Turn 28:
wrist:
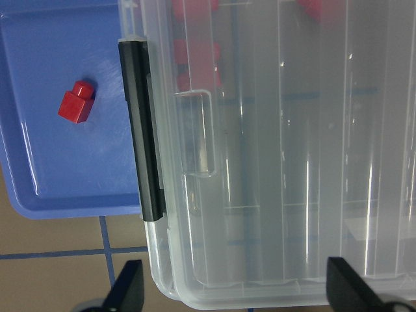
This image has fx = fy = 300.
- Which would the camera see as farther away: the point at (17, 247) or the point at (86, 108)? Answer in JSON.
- {"estimate": "point at (17, 247)"}
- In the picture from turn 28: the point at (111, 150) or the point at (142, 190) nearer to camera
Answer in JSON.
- {"estimate": "point at (142, 190)"}
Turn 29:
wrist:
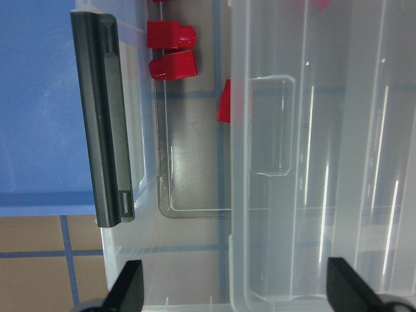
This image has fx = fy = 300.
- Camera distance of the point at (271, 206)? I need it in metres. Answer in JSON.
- {"estimate_m": 0.454}
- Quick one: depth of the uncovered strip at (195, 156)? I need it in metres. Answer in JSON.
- {"estimate_m": 0.432}
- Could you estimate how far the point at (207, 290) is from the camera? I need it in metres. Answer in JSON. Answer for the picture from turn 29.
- {"estimate_m": 0.489}
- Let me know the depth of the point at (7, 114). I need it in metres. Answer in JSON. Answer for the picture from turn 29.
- {"estimate_m": 0.410}
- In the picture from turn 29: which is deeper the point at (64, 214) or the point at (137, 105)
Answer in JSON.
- {"estimate": "point at (64, 214)"}
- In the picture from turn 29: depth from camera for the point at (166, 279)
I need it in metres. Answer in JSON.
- {"estimate_m": 0.481}
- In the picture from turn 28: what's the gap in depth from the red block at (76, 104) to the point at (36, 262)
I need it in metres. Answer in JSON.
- {"estimate_m": 0.098}
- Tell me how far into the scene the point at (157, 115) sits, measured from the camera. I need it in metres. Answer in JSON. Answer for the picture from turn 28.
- {"estimate_m": 0.282}
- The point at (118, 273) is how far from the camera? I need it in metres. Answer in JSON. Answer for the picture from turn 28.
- {"estimate_m": 0.526}
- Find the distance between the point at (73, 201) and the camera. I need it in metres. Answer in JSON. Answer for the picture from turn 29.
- {"estimate_m": 0.426}
